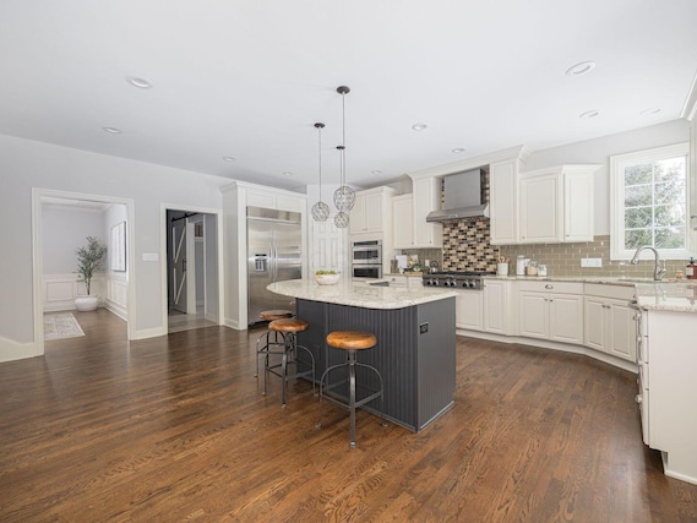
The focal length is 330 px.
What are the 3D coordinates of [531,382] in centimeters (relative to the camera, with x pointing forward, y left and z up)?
(308, -166, -111)

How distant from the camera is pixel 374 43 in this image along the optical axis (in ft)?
7.54

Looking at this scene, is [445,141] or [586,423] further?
[445,141]

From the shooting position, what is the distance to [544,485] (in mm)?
1715

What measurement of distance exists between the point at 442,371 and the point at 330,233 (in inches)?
169

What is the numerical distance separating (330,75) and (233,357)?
3.14 meters

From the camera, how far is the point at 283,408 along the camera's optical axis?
2.57 metres

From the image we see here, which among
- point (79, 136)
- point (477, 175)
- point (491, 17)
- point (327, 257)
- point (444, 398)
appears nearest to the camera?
point (491, 17)

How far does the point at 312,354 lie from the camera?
3.03 meters

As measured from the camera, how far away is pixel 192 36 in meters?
2.17

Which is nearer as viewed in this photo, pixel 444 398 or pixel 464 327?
pixel 444 398

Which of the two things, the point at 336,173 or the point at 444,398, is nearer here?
the point at 444,398

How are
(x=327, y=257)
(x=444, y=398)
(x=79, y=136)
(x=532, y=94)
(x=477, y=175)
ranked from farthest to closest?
1. (x=327, y=257)
2. (x=477, y=175)
3. (x=79, y=136)
4. (x=532, y=94)
5. (x=444, y=398)

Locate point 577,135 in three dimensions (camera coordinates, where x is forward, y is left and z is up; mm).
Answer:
(4072, -2743, 1512)

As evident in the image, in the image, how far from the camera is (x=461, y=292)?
189 inches

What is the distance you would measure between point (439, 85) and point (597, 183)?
275 cm

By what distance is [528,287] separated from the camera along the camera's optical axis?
427cm

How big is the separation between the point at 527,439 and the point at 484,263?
10.7 ft

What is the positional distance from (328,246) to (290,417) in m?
4.23

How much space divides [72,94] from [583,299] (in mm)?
5513

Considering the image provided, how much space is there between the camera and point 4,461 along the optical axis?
6.19ft

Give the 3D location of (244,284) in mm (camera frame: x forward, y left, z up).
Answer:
(5477, 1733, -388)

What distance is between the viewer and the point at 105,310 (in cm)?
745
